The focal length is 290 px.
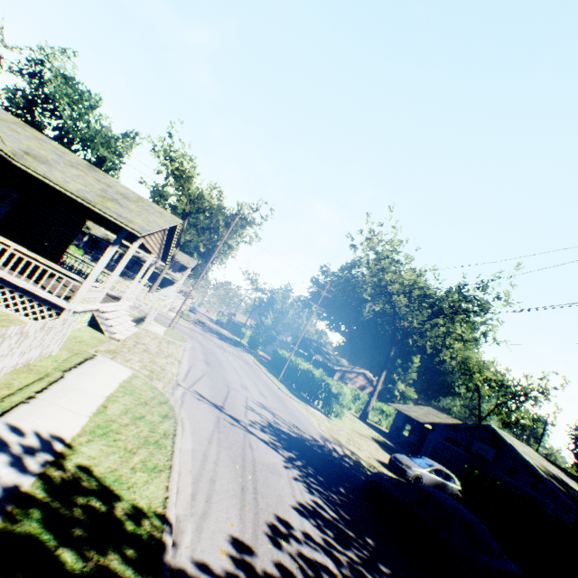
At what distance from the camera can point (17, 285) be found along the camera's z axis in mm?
9734

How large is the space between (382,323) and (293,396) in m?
47.0

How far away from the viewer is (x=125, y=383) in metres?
8.90

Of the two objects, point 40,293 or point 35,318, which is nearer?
point 40,293

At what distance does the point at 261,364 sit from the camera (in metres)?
37.2

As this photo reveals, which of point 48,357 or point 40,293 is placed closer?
point 48,357

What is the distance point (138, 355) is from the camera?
41.4 feet

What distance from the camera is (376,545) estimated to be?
7.65m

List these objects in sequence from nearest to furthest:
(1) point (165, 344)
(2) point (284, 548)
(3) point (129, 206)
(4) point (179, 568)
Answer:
(4) point (179, 568)
(2) point (284, 548)
(3) point (129, 206)
(1) point (165, 344)

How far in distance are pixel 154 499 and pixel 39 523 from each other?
1.74 m

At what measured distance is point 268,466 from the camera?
888cm

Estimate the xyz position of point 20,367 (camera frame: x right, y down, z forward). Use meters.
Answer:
(-6.39, 1.86, 6.88)

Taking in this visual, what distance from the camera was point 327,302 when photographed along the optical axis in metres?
78.2

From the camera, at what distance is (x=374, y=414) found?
4281cm

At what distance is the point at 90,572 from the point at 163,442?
3.58m

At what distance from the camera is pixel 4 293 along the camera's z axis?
11.3 m

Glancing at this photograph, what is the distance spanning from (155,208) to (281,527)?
48.0ft

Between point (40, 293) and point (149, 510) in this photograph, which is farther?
point (40, 293)

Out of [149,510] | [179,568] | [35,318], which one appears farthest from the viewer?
[35,318]

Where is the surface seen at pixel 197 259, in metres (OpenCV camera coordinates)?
(-22.24, -7.12, 70.12)

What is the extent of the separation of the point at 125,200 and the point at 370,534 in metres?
15.3

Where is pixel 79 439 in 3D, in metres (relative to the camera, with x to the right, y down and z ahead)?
(-3.89, 2.80, 5.38)

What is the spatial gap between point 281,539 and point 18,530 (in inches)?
177
